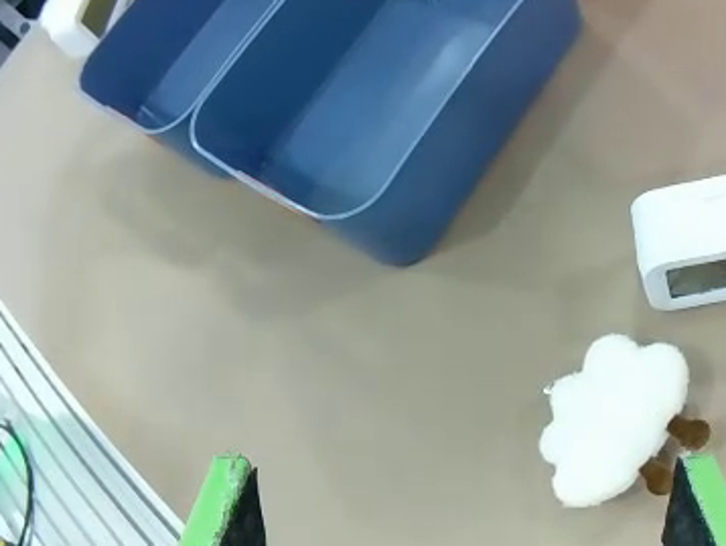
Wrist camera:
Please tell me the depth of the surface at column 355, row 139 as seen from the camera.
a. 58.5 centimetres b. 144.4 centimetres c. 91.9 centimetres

a.

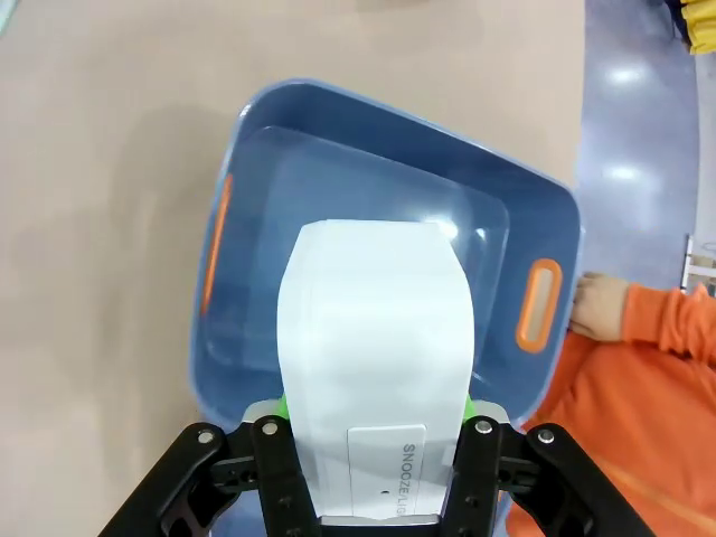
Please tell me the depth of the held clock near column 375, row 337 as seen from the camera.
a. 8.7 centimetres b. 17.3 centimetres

a.

